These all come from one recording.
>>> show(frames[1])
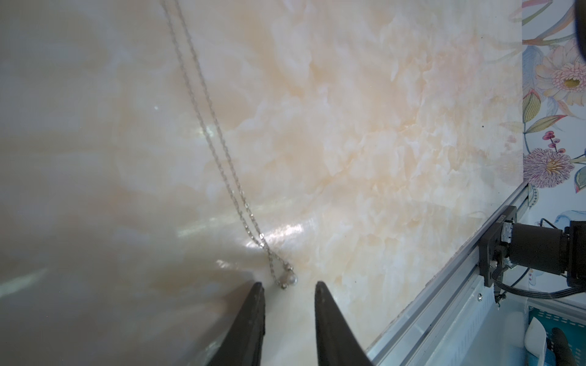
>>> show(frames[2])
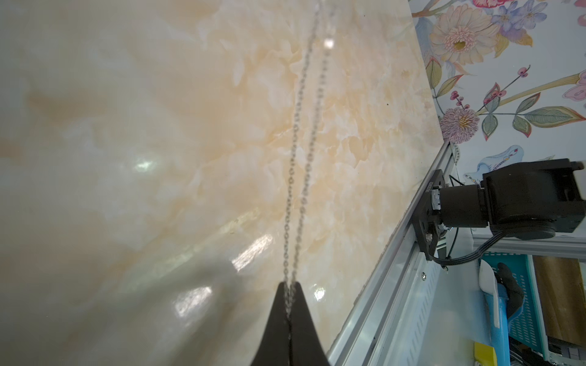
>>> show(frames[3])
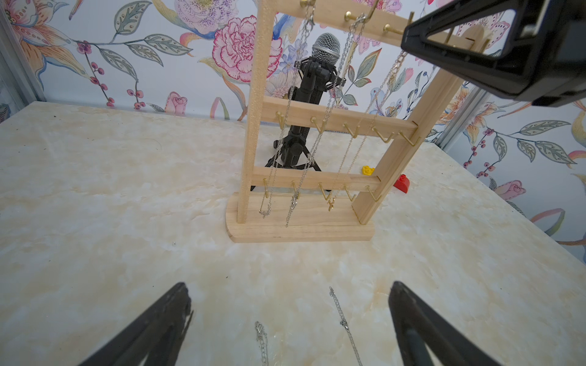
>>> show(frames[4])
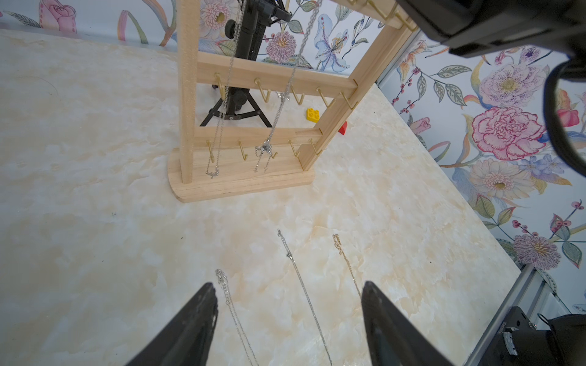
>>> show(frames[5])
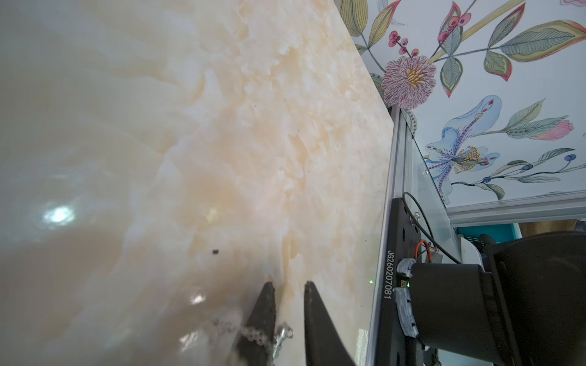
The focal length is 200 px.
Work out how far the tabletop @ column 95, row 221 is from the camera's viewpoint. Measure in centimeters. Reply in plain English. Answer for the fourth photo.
24.1 cm from the camera.
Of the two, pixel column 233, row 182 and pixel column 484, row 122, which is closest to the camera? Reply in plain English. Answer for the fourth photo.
The closer one is pixel column 233, row 182.
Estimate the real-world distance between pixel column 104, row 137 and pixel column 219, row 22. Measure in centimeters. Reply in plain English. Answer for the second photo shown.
The distance is about 8.9 cm.
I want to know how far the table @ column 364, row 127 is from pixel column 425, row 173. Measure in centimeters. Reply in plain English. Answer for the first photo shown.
It comes to 9.7 cm.
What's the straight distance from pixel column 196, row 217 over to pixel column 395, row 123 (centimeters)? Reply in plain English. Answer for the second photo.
I get 29.8 cm.
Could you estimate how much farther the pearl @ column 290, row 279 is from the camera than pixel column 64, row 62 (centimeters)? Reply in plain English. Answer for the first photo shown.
4.7 cm.
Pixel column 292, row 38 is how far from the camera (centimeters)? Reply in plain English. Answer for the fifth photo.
About 17.1 cm.
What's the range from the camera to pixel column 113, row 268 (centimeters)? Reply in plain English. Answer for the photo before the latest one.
22.6 cm from the camera.
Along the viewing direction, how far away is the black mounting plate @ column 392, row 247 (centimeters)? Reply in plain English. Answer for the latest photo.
That's 20.6 cm.
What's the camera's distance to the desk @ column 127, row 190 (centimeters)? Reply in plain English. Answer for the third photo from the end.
It's roughly 30.9 cm from the lens.
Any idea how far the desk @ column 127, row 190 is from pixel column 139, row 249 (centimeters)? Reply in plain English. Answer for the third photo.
It's about 10.4 cm.
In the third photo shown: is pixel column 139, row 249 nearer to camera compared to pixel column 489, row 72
no
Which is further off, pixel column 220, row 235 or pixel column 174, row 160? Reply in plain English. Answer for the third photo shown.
It would be pixel column 174, row 160.
